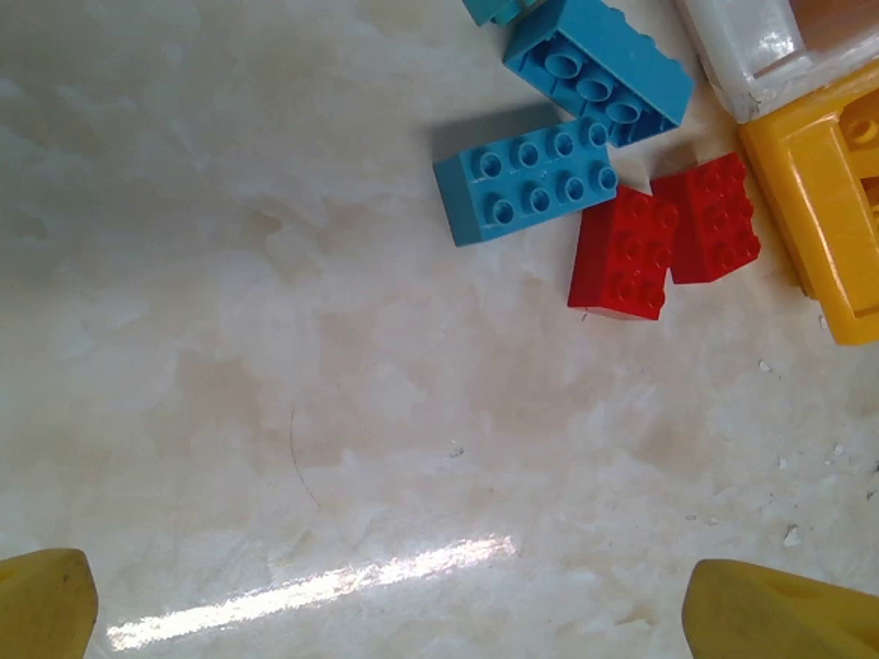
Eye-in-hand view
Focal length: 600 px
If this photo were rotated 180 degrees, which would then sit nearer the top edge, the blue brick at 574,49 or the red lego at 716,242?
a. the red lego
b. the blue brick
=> a. the red lego
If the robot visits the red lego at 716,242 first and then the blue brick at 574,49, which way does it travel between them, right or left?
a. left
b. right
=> a. left
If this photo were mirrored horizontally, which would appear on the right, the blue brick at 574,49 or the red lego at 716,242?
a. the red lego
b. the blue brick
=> b. the blue brick
